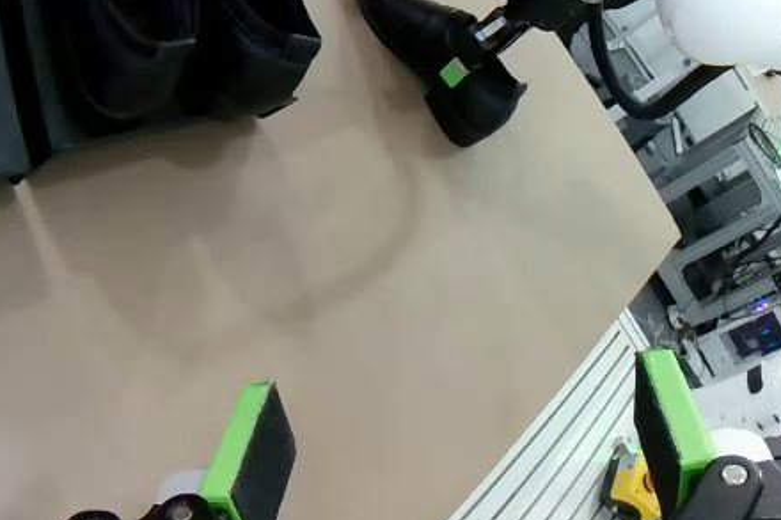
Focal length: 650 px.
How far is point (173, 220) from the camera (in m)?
0.458
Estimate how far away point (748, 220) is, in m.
2.509
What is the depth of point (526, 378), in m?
0.640
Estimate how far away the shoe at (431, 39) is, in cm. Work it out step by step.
Real size ≈ 9.4 cm
Opposite edges: (403, 61), (467, 13)
Apparent size = √((467 - 403)² + (61 - 13)²) = 80 px
Depth = focal length · real size / apparent size = 650 · 9.4 / 80 = 76.4 cm
